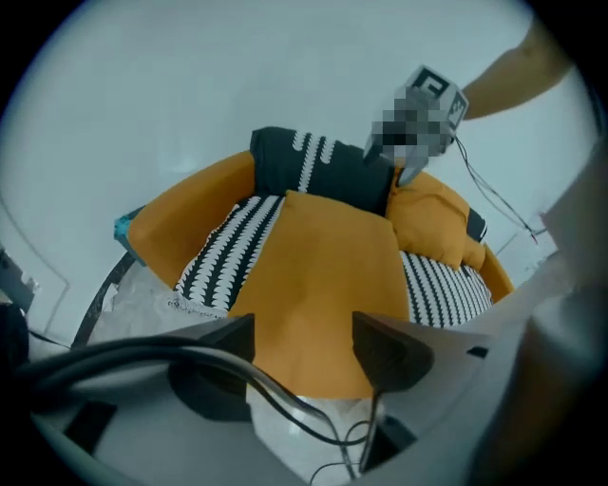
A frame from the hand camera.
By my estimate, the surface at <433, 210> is 446 mm from the camera.
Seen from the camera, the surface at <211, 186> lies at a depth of 373 mm.
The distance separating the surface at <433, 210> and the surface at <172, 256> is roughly 863 mm.
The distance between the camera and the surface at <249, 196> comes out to 605 mm.
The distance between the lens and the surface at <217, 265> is 352 mm.
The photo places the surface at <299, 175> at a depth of 600 mm.
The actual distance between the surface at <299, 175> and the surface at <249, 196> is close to 244 mm.
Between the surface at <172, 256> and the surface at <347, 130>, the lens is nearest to the surface at <172, 256>.
